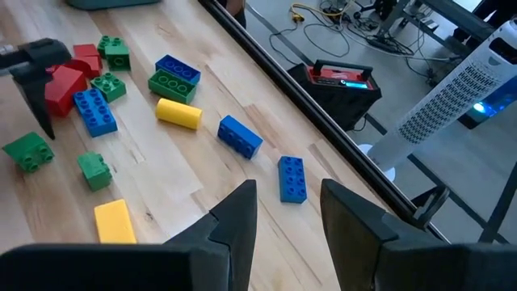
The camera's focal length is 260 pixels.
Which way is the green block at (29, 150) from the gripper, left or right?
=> Left.
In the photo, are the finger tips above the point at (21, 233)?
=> Yes.
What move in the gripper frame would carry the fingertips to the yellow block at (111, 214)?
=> Left: 0.164m, down: 0.102m, forward: 0.128m.
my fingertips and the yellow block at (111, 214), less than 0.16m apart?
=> No.
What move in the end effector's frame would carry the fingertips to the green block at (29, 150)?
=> Left: 0.260m, down: 0.046m, forward: 0.163m.
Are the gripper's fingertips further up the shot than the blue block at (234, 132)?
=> No.
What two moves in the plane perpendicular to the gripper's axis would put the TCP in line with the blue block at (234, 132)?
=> Left: 0.049m, down: 0.056m.
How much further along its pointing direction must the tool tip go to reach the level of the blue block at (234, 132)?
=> 0.257m.
